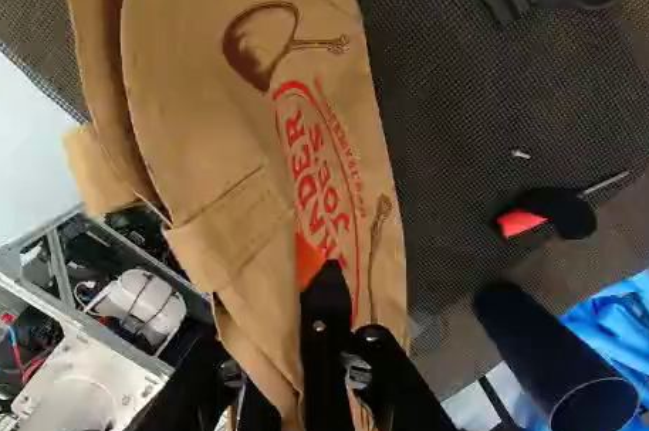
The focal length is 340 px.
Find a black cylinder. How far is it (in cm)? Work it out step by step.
Position in the image: (585, 401)
Edge pixels: (523, 386), (574, 335)
Size in pixels = sqrt((574 - 523)^2 + (386 - 335)^2) = 72 px
Physical size: about 7.5 cm
Depth = focal length * physical size / size in pixels = 340 * 7.5 / 72 = 35.4 cm
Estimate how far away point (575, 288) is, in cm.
46.0
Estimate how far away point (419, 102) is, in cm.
37.8
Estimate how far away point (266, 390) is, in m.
0.104
